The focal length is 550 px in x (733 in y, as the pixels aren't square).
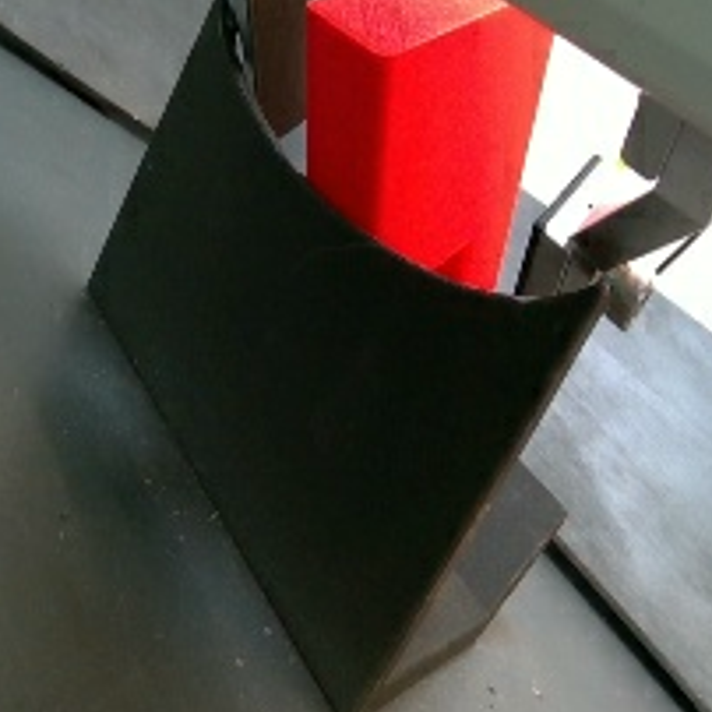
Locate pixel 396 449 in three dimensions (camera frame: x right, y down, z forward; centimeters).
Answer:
(0.8, 1.3, 10.5)

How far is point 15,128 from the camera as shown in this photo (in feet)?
0.720

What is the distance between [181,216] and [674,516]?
0.963ft

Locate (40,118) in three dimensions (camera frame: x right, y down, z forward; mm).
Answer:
(-148, -84, 254)

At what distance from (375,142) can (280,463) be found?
0.177 feet

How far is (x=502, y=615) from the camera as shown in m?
0.195

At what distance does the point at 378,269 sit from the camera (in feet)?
0.366

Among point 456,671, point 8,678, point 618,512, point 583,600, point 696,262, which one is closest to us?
point 8,678

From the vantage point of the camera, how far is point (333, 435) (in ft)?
0.370

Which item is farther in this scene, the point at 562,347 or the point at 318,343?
the point at 318,343

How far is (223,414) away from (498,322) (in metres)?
0.066

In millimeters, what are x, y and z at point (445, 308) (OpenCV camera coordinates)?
(17, -7, 103)

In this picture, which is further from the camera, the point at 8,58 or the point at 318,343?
the point at 8,58

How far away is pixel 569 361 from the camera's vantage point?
0.093 m

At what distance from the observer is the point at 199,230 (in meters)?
0.140

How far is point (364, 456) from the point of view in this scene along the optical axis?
109 millimetres

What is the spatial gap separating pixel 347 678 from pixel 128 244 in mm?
105

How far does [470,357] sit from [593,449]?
0.864 ft

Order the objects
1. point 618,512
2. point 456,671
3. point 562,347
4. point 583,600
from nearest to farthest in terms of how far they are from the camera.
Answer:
point 562,347 < point 456,671 < point 583,600 < point 618,512

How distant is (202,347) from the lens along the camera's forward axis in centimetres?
13.5

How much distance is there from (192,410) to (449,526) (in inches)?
2.65

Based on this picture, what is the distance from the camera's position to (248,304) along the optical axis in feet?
0.421

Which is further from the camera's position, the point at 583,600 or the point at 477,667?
the point at 583,600
